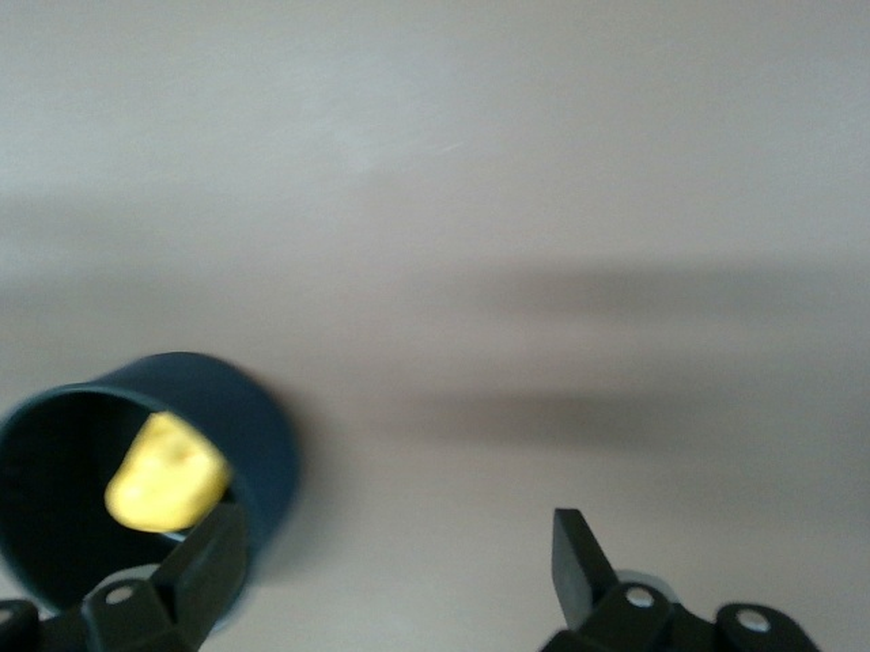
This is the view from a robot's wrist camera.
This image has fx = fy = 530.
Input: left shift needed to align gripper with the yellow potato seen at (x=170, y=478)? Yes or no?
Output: yes
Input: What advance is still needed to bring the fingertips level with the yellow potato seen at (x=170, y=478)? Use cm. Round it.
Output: 17
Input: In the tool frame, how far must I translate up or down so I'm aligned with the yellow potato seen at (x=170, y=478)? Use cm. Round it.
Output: down by 6
